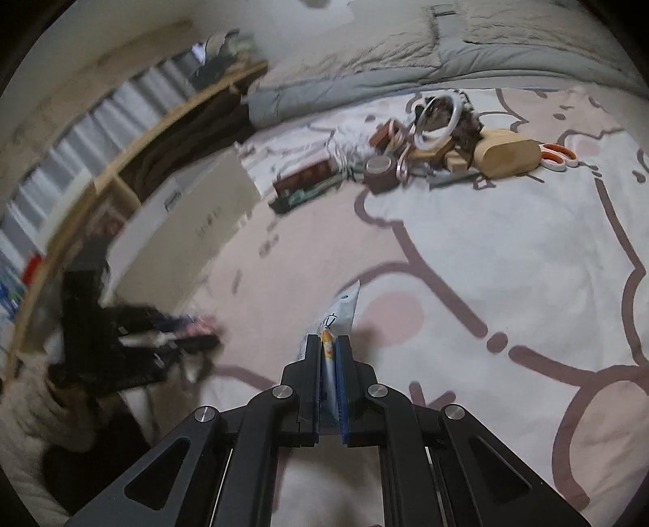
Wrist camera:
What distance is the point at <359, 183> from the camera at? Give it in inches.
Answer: about 11.8 in
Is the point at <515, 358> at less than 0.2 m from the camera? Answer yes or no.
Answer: yes
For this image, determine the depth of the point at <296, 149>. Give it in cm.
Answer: about 51.0 cm
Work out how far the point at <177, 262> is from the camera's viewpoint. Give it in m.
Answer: about 0.323 m
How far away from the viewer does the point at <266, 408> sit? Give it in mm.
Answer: about 65 mm
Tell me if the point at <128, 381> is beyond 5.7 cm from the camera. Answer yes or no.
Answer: yes
